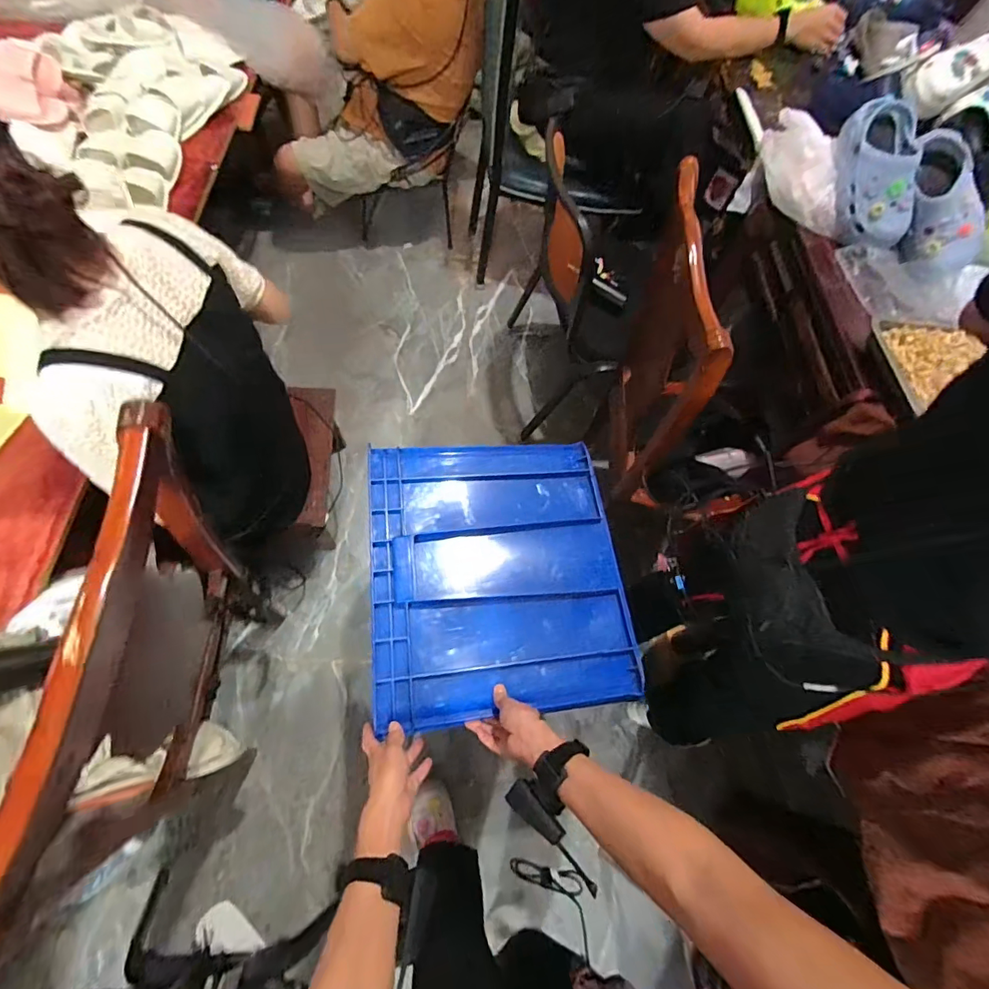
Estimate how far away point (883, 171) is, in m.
0.845
